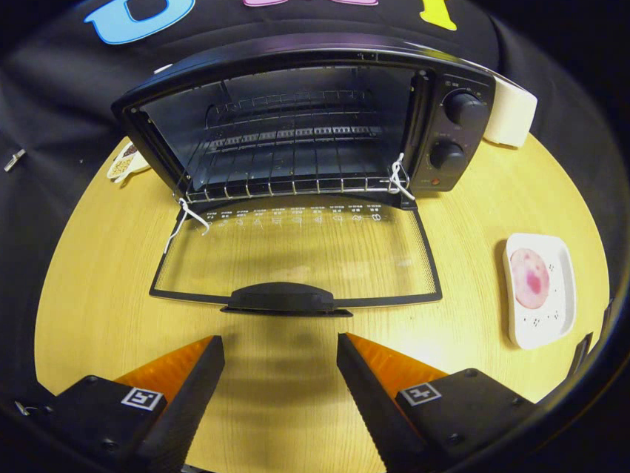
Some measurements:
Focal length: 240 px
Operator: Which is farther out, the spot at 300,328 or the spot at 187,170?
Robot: The spot at 187,170
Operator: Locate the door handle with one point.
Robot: 283,297
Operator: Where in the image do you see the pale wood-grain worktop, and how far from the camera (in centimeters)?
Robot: 112,306, 22.4 cm
